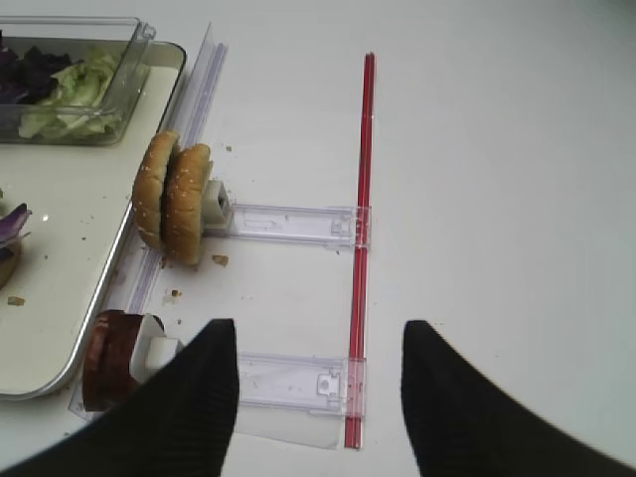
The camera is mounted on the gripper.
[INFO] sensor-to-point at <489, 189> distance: 42 cm
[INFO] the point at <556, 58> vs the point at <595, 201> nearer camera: The point at <595, 201>
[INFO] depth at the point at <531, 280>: 37 cm
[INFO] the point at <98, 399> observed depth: 29 cm
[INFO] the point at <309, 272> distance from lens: 38 cm
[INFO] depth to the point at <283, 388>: 33 cm
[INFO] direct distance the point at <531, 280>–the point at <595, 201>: 11 cm
